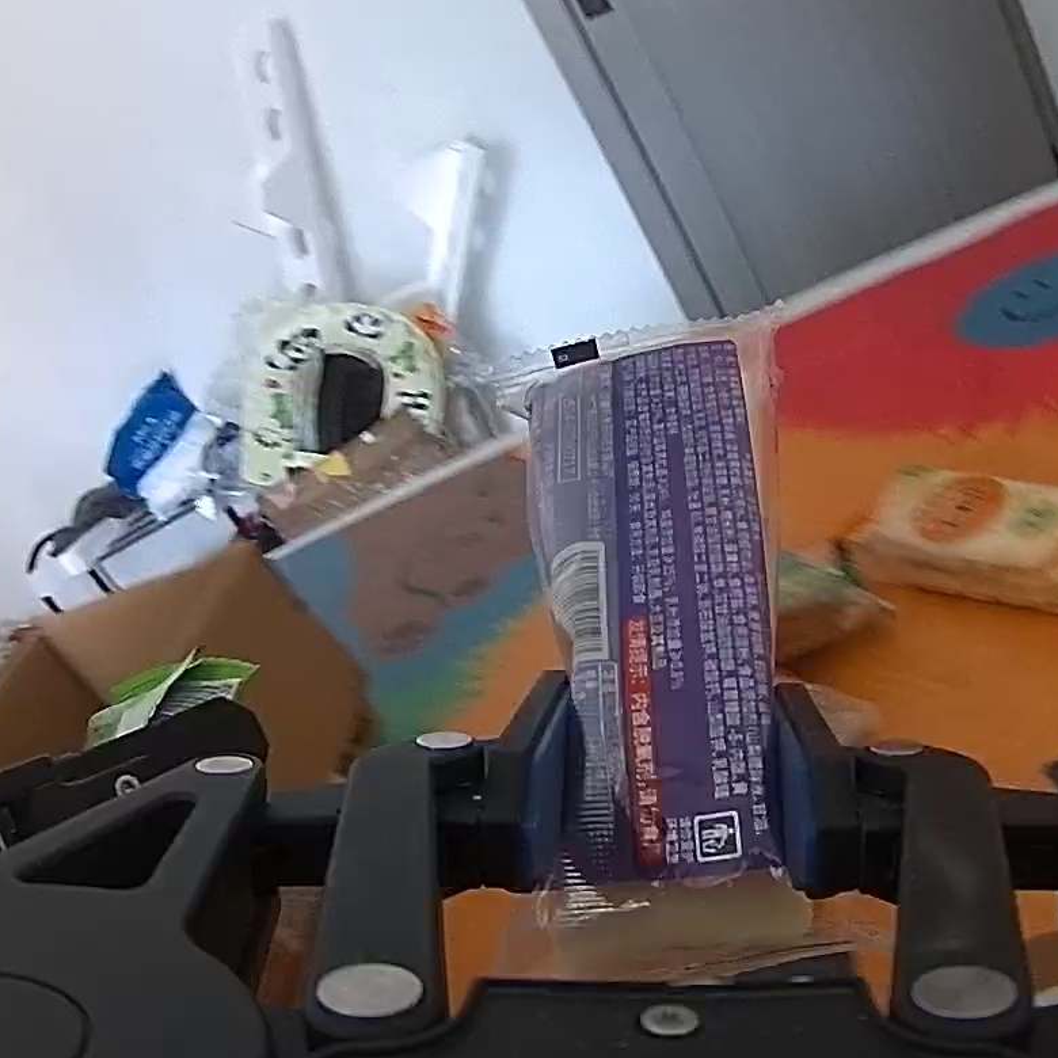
[request] Give the depth of the brown cardboard box located at 229,606 relative to the camera. Report lengths in millimeters.
[reply] ~319 millimetres
[request] I need the width of the purple snack packet located at 643,490. Report lengths in millimeters.
[reply] ~29 millimetres
[request] Say the depth of the purple snack packet located at 643,490. Report lengths in millimeters.
[reply] ~143 millimetres
